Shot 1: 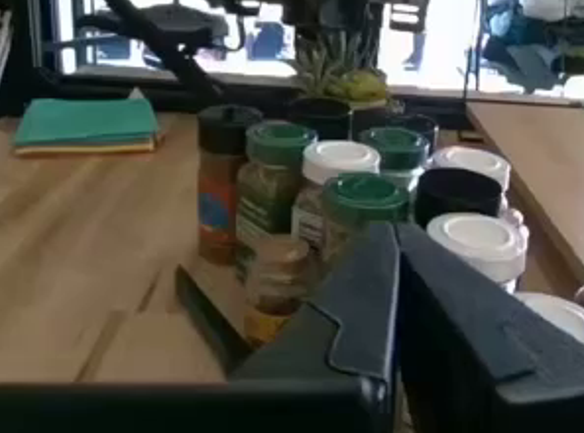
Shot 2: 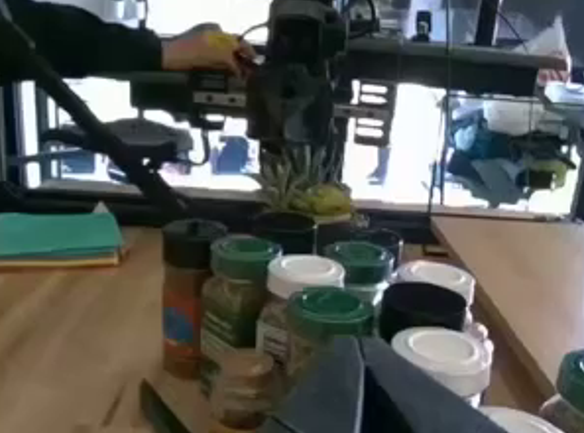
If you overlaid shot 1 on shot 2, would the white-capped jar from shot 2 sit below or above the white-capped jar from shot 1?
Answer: below
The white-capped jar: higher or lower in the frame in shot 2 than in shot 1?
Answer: lower
